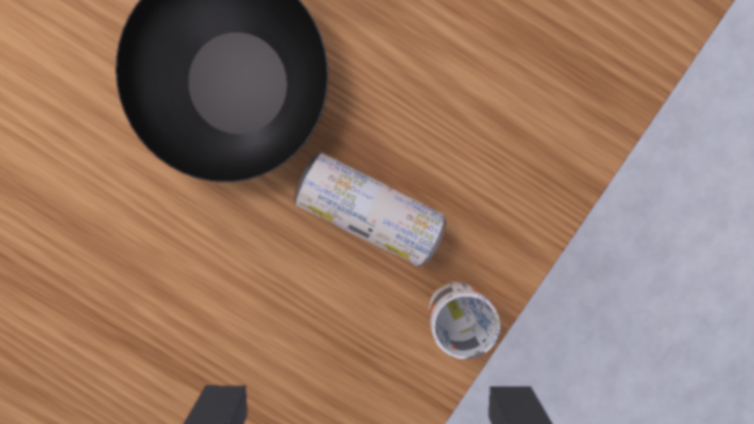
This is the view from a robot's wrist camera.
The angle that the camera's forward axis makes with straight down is 6 degrees.
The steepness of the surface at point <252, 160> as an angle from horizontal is 43 degrees.
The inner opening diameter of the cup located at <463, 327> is 5 centimeters.
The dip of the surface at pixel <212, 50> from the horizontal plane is 0 degrees.
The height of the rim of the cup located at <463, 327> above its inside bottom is 5 centimeters.
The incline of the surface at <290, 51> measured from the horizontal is 31 degrees.
